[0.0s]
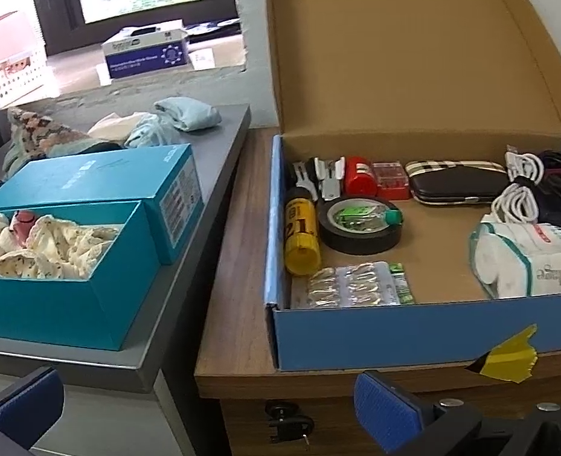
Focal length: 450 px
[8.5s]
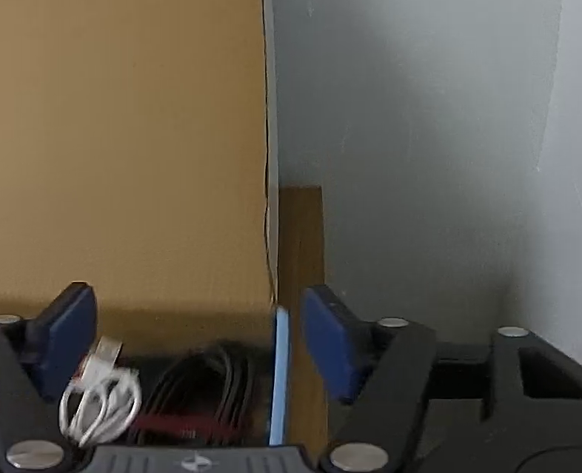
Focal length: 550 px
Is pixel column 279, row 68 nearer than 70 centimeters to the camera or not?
Yes.
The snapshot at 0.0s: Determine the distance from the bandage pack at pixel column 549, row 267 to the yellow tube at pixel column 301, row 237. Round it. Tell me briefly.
Straight line: 18 centimeters.
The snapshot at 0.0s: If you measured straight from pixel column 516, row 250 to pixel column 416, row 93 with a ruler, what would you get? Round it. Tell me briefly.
My estimate is 21 centimeters.
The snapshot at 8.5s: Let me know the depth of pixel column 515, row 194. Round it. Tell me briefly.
The camera is 46 centimeters from pixel column 515, row 194.
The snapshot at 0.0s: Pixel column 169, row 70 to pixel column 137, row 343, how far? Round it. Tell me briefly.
It's about 50 centimeters.
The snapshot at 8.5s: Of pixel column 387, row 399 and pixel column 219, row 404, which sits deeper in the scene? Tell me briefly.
It's pixel column 219, row 404.
